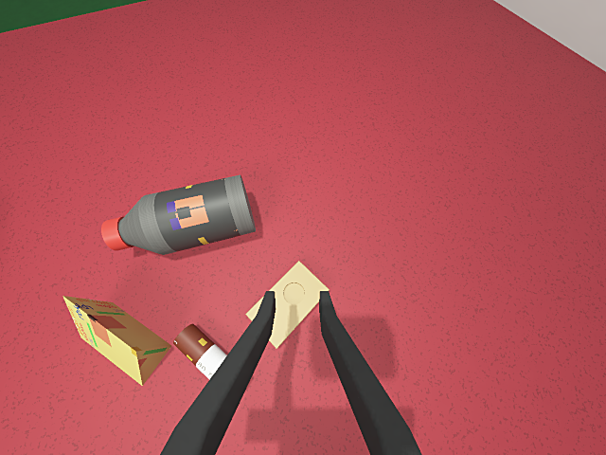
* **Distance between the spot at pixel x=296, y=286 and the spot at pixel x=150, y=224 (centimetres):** 14.1 cm
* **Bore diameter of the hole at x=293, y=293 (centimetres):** 2.0 cm
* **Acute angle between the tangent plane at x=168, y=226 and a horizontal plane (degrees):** 36 degrees
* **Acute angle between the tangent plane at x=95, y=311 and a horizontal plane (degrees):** 90 degrees
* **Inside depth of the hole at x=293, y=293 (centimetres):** 0.4 cm
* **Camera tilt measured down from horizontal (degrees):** 67 degrees
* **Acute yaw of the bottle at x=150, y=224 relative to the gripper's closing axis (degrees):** 17 degrees
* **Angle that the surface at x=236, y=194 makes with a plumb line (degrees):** 80 degrees
